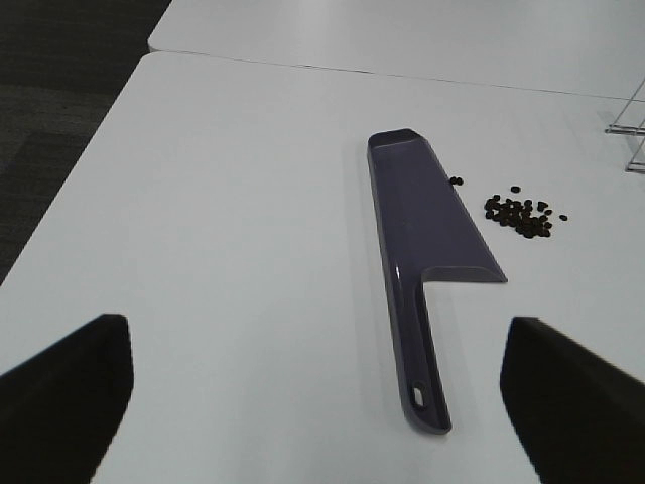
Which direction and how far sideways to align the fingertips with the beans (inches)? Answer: Right 7.8 inches.
